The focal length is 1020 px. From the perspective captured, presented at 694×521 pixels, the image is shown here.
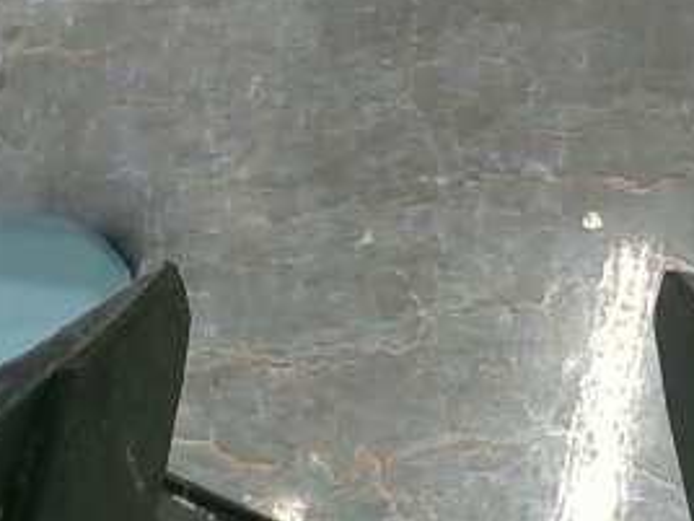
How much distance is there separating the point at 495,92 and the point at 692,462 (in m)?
0.275

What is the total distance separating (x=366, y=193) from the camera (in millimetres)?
422

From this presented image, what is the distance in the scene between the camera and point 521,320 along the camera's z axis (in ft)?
1.242

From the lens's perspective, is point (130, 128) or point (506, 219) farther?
point (130, 128)

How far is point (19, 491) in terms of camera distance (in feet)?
0.309

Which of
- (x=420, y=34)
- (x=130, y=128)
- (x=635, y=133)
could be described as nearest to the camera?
(x=635, y=133)

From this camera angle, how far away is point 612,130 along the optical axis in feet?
1.182

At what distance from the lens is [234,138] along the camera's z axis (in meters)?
0.464

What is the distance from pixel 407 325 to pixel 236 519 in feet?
0.392

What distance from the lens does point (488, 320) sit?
0.387 meters

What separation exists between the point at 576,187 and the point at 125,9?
26.3 centimetres

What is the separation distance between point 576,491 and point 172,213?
0.228 meters

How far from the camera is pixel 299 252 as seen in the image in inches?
17.33

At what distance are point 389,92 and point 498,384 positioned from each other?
12.7cm

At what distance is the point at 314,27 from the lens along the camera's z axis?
44.1cm

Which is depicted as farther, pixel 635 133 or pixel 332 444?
pixel 332 444

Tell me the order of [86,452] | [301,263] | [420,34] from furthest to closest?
[301,263], [420,34], [86,452]

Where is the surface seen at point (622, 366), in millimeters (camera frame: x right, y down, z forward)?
(97, 37, 355)

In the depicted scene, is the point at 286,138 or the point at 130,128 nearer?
the point at 286,138

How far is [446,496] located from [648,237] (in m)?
0.126

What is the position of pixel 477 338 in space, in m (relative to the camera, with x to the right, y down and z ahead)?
(0.051, 0.029, 0.389)

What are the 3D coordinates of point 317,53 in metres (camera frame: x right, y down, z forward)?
(-0.013, -0.091, 0.439)

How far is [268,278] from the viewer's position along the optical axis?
1.474ft
